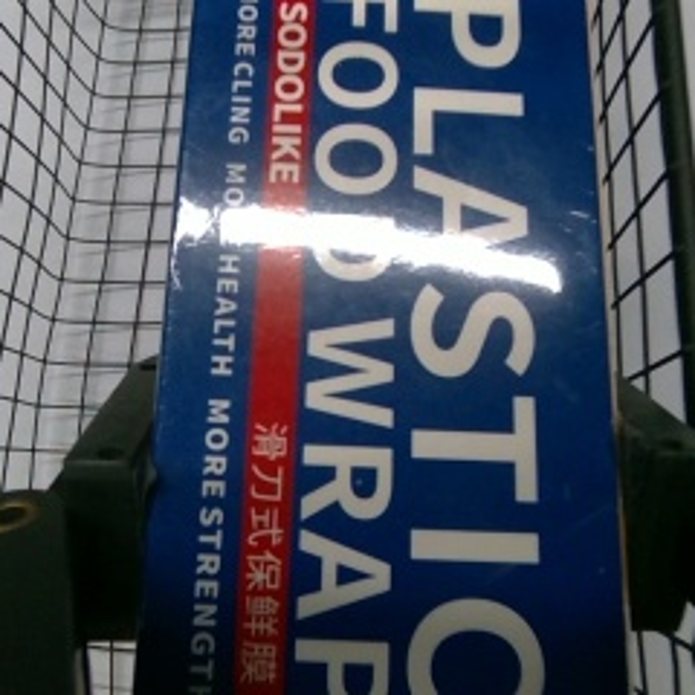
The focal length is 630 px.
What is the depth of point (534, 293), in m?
0.064
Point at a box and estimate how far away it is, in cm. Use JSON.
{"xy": [383, 551], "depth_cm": 5.9}
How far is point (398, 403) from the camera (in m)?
0.062
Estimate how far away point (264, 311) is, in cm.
6.4
